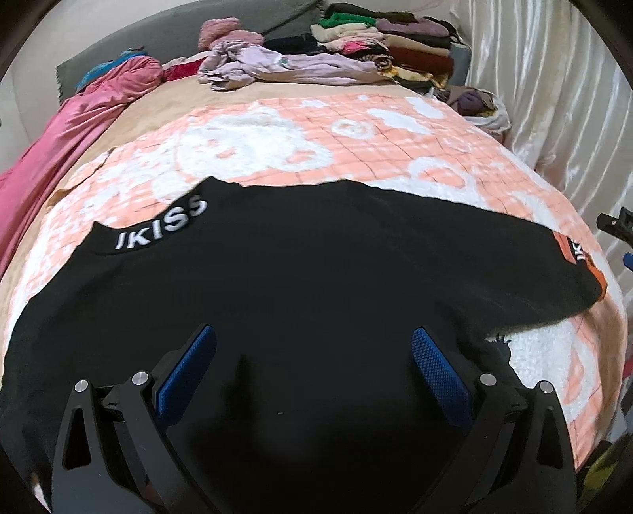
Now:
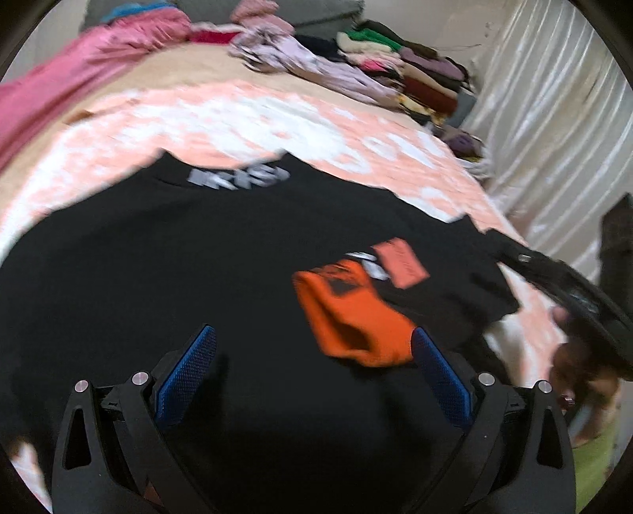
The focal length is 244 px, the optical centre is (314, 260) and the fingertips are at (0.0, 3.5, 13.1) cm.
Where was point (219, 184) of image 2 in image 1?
[138, 241]
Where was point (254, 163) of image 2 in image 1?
[168, 208]
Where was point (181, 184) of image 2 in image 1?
[112, 253]
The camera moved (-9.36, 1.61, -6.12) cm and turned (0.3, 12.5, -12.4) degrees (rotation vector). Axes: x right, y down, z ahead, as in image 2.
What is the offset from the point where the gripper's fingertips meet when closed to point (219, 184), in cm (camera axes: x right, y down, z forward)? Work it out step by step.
Same point in image 1: (138, 241)
Lens distortion: too large to triangulate
Depth ≈ 19.2 cm
Right of the camera ≈ -8.2 cm
Down from the camera ≈ -6.6 cm
From the fingertips = (right, down, depth) − fingertips = (-8.2, -6.6, 19.2) − (0.0, 3.5, 13.1) = (-8.2, -10.1, 6.1) cm
Is that point where the fingertips would close? no
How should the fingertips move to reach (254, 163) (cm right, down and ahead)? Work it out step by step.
Same point in image 1: (168, 208)
Lens distortion: too large to triangulate
Depth ≈ 21.1 cm
Right of the camera ≈ -5.6 cm
Down from the camera ≈ -9.1 cm
From the fingertips = (right, down, depth) − fingertips = (-5.6, -9.1, 21.1) − (0.0, 3.5, 13.1) = (-5.6, -12.6, 8.0) cm
Is that point where the fingertips would close? no
